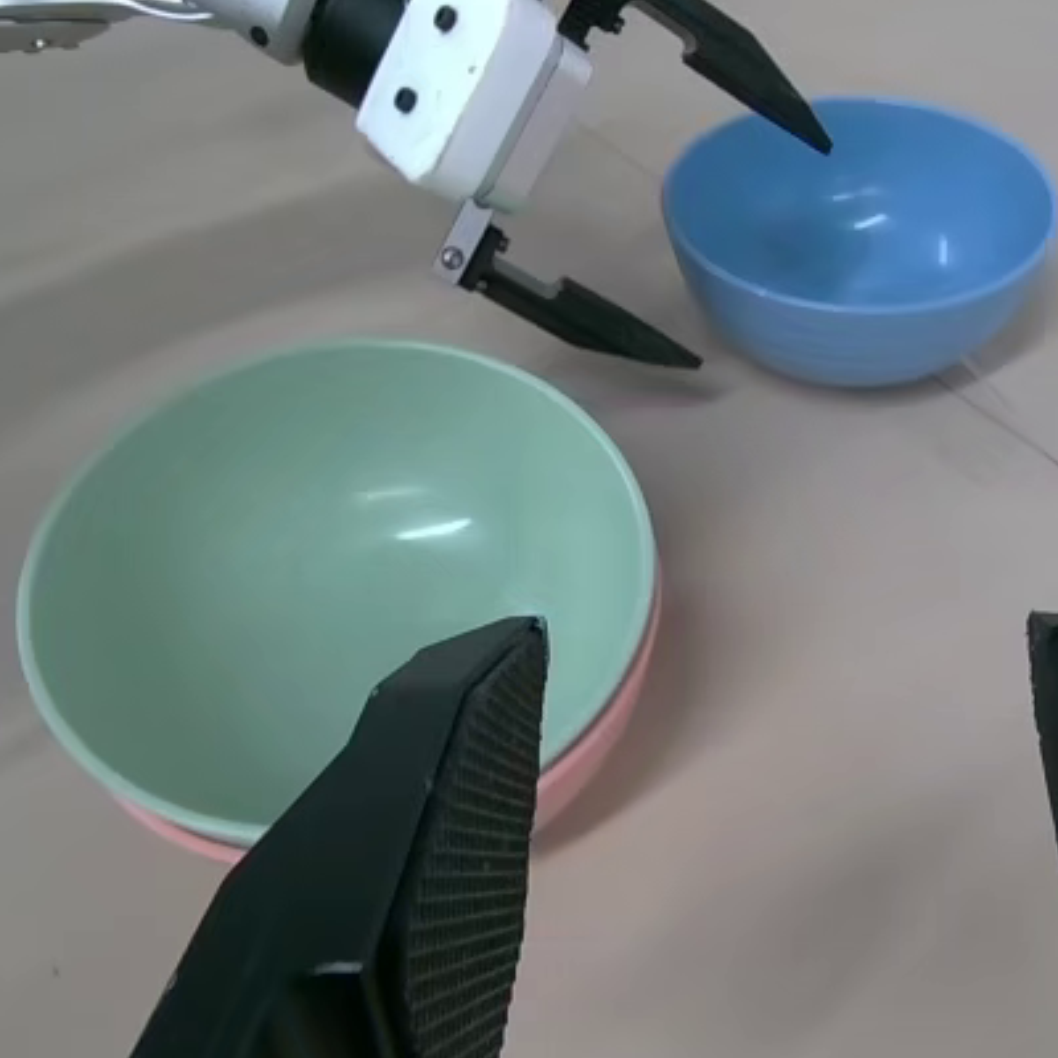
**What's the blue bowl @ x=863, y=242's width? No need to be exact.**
Approx. 5 inches.

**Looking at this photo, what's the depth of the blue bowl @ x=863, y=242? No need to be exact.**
Approx. 16 inches.

